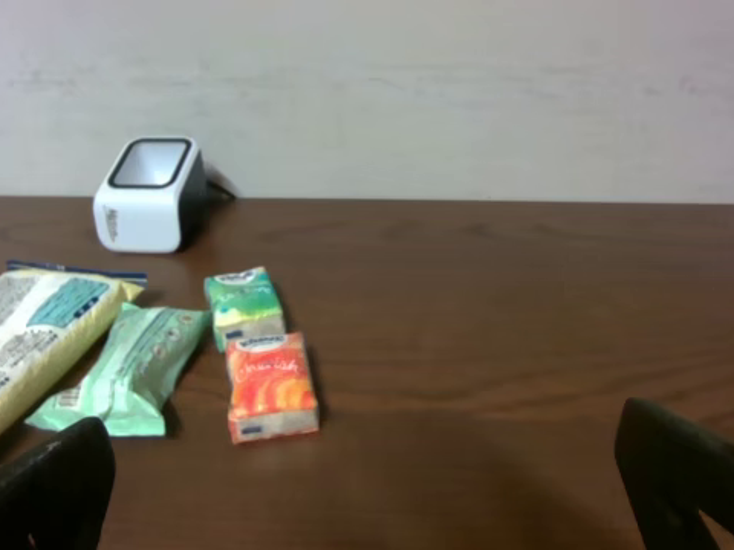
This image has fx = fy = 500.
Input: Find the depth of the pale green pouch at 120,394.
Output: 291 mm
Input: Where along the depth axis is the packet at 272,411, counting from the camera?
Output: 287 mm
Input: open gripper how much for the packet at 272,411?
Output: 45 mm
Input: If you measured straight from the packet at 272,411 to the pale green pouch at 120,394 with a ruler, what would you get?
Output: 91 mm
